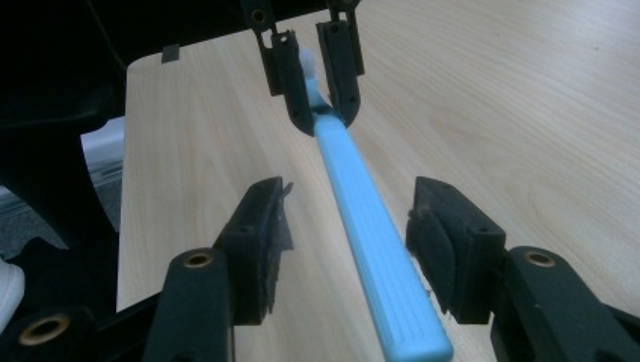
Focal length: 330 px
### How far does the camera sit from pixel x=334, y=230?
19.9 cm

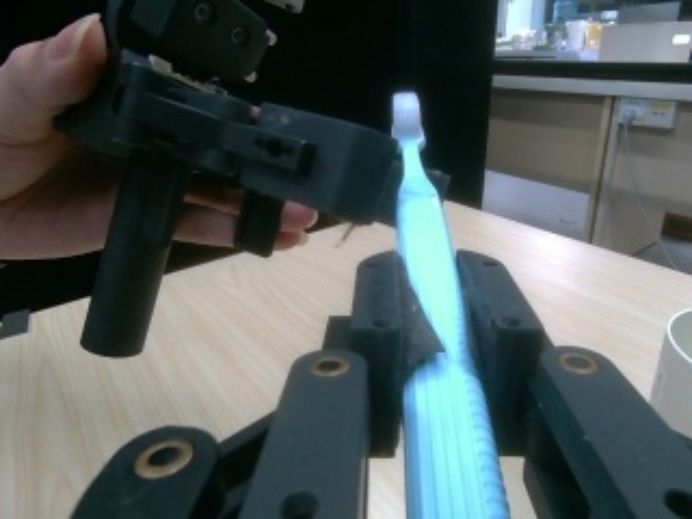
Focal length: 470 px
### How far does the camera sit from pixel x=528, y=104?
166.7 cm

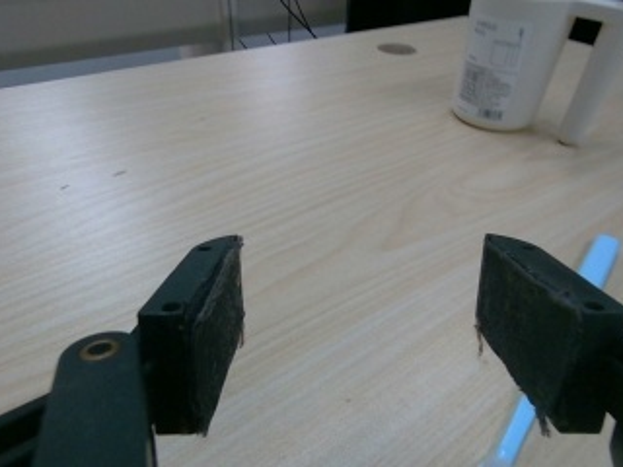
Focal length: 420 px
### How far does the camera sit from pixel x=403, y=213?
24.9 cm

